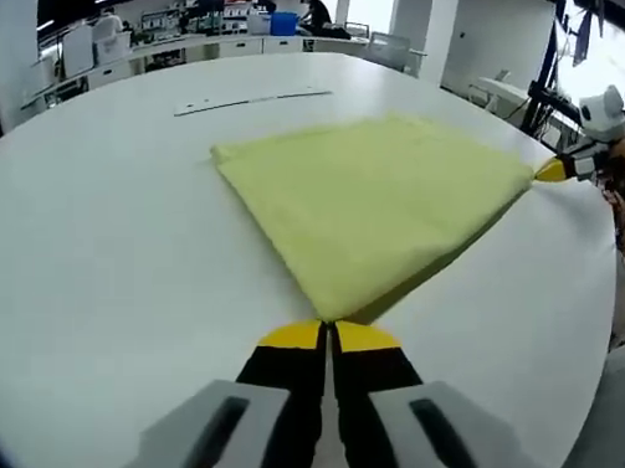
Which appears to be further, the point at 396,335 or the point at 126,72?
the point at 126,72

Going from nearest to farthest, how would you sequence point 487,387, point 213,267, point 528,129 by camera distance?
point 487,387 < point 213,267 < point 528,129

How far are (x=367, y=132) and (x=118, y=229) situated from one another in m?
0.295

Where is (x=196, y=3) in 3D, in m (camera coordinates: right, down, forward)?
(-2.580, -4.794, 3.516)

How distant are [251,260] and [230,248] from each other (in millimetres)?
18

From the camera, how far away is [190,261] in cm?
16.1

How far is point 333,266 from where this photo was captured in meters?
0.154

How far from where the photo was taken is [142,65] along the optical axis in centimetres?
170.3

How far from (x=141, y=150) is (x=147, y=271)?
0.193 meters

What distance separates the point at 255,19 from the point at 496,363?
10.259 ft

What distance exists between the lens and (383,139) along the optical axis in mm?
298

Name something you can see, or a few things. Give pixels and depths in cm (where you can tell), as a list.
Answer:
- thin pale strip [252,103]: 38.1 cm
- pale yellow garment [369,198]: 21.0 cm
- white table [77,255]

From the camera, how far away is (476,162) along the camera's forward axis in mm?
286

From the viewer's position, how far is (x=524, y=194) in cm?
25.4

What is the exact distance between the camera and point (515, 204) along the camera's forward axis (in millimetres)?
236

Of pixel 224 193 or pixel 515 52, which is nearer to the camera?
pixel 224 193

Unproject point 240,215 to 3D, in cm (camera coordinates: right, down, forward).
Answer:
(-5.5, -1.4, 19.4)

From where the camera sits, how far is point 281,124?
1.049 ft
